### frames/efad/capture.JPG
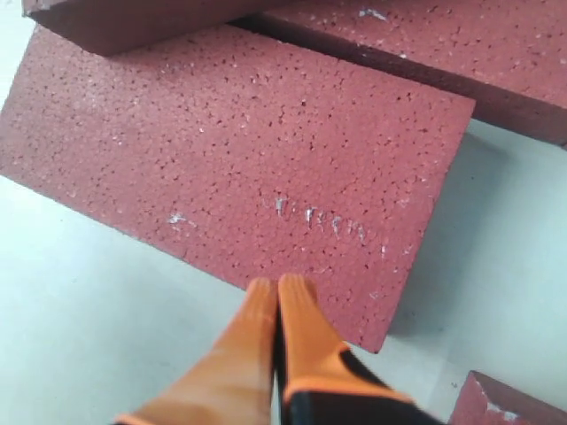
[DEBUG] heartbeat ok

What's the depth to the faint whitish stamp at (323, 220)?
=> Estimated at 19.5 centimeters.
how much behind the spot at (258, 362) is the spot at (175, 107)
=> Close to 13.9 centimeters.
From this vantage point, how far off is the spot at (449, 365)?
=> Depth: 22.2 centimeters.
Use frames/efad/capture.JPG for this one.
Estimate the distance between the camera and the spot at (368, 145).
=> 19.5 centimeters.
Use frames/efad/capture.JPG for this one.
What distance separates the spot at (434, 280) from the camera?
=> Maybe 22.8 centimeters.
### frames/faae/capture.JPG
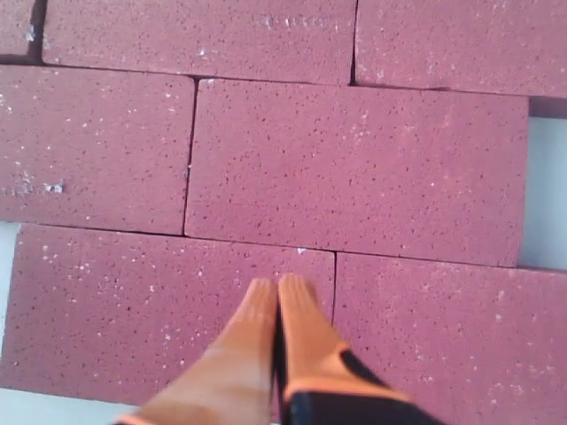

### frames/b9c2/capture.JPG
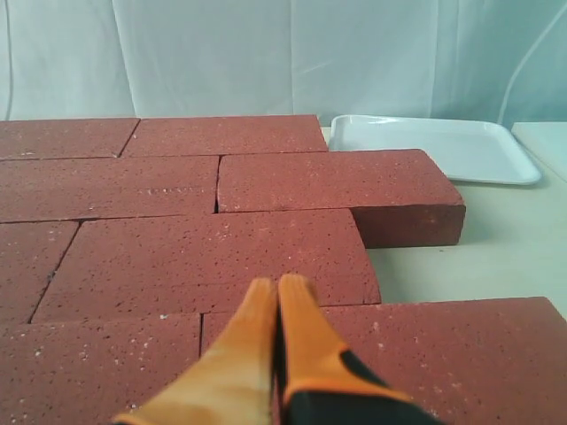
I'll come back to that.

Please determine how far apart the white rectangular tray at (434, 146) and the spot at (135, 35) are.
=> roughly 46.1 centimeters
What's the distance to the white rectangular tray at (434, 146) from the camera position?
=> Roughly 63.3 centimeters.
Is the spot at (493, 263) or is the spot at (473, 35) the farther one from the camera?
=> The spot at (473, 35), it's more distant.
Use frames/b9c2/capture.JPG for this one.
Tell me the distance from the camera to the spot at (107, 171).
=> It's 46.2 centimeters away.
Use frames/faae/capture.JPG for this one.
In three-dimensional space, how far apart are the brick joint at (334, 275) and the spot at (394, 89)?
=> It comes to 14.0 centimeters.
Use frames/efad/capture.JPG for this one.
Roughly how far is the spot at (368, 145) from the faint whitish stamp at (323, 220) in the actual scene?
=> The distance is about 3.9 centimeters.
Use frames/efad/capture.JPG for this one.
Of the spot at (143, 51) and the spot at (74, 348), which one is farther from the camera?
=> I think the spot at (74, 348).
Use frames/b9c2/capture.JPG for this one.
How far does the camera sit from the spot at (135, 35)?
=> 63.6 centimeters.
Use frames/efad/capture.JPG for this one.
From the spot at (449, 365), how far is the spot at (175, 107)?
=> Straight line: 18.9 centimeters.
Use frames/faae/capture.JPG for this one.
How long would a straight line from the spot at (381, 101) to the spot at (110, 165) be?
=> roughly 20.5 centimeters
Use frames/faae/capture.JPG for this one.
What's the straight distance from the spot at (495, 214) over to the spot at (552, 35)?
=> That's roughly 13.3 centimeters.
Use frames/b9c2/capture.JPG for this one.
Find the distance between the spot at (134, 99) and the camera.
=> Somewhere near 68.5 centimeters.
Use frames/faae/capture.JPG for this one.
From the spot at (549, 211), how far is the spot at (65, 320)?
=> roughly 37.9 centimeters
